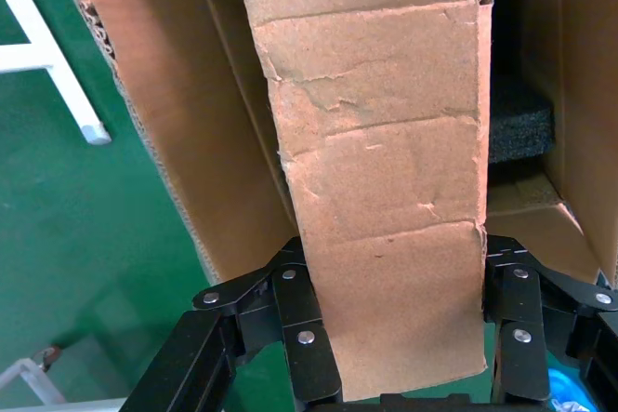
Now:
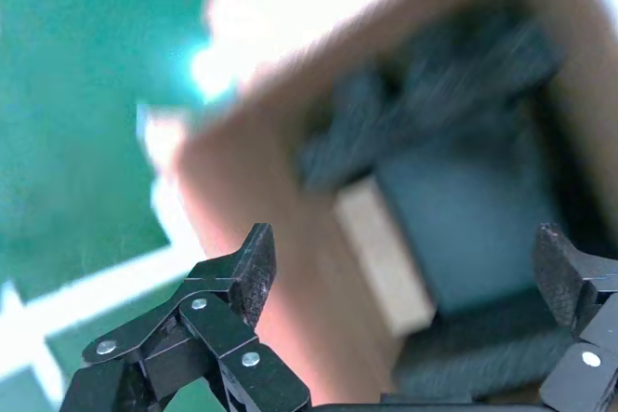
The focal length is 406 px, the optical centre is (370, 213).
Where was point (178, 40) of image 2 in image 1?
out of view
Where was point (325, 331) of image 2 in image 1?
[217, 91]
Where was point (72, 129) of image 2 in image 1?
out of view
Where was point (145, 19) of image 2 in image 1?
out of view
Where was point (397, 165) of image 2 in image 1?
out of view
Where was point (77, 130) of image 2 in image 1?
out of view
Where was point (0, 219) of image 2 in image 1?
out of view
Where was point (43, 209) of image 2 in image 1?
out of view
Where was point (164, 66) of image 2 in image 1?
out of view
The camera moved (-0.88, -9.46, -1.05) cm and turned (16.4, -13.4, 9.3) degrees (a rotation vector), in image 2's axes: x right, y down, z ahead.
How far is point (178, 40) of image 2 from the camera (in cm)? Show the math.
Same point in image 1: out of view, so can't triangulate
Depth by eye ≈ 45.5 cm
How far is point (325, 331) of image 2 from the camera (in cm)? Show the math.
Same point in image 1: (217, 91)
Lens distortion: small
Corrected for the turn = (217, 91) rotated by (-16.4, 13.4, -9.3) degrees = (315, 230)
Disparity in y = 230 - 331 = -101 px
Pixels from centre = 230 - 213 = 17 px
Depth = (focal length × move down - pixels from centre × move ahead) / disparity = (406 × (-9.46) - 17 × (-1.05)) / (-101) = (-3840.76 - (-17.85)) / (-101) = -3822.91 / (-101) = 37.9 cm
